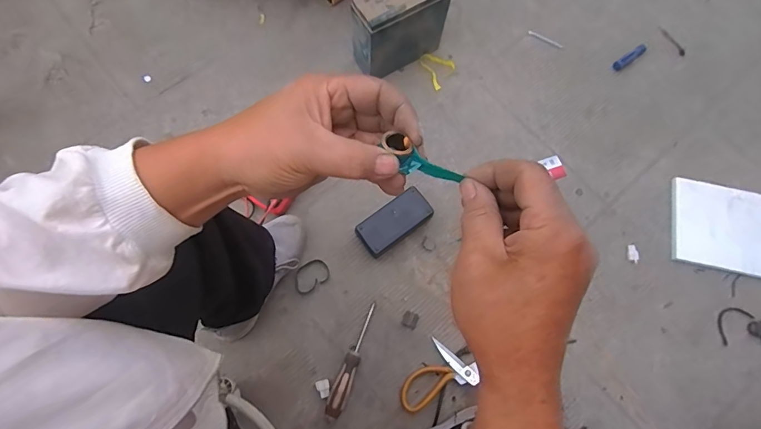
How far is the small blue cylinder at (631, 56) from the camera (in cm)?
93.3
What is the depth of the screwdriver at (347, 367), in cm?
72.4
